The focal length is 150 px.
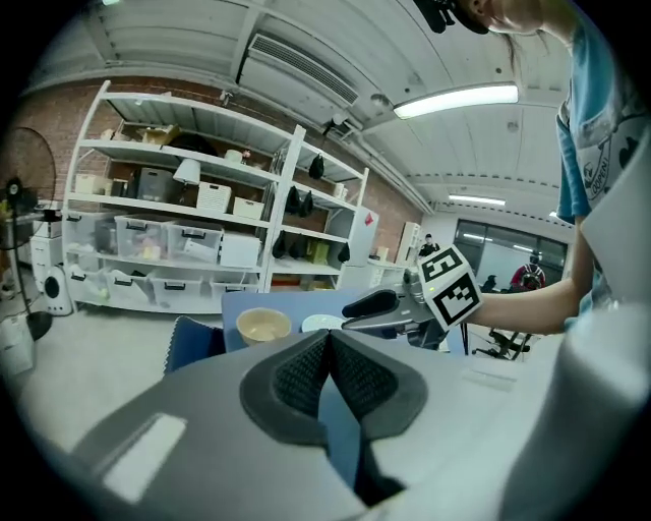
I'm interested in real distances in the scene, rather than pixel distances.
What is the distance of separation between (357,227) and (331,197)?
61.3 cm

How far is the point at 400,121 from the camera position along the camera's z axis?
1467 mm

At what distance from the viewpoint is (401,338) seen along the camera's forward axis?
0.43 m

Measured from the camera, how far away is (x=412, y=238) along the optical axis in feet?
12.52

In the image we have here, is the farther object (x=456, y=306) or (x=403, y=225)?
(x=403, y=225)

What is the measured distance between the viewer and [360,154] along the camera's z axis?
219.3 centimetres

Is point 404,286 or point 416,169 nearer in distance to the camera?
point 404,286

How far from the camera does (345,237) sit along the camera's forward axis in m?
2.00

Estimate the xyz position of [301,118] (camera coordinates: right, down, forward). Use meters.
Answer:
(-0.342, -1.805, 1.579)

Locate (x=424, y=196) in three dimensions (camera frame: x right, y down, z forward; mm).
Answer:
(2928, -1834, 4036)

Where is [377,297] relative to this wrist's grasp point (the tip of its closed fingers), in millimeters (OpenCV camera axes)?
(74, 13, 131)

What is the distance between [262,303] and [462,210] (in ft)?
18.47

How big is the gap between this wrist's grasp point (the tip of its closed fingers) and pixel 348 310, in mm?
155

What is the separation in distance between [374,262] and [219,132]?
3032mm

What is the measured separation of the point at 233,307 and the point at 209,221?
5.188ft

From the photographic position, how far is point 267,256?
135.8cm

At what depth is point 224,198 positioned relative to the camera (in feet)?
3.47

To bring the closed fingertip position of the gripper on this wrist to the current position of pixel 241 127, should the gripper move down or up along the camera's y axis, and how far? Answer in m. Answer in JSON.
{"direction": "up", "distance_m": 1.235}

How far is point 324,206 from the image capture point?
7.240ft

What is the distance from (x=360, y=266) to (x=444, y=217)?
4010 millimetres

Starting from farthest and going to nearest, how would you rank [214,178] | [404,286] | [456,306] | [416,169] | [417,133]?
[416,169], [417,133], [214,178], [404,286], [456,306]

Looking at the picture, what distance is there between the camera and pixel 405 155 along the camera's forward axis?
2418 millimetres

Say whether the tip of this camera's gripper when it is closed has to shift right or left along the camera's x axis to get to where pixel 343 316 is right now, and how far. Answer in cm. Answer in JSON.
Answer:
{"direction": "right", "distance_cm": 4.5}

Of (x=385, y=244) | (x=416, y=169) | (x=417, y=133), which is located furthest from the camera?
(x=385, y=244)

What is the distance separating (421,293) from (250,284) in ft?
4.52

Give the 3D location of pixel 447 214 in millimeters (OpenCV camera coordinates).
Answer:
(3816, -1385, 4113)

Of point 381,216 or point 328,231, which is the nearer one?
point 328,231
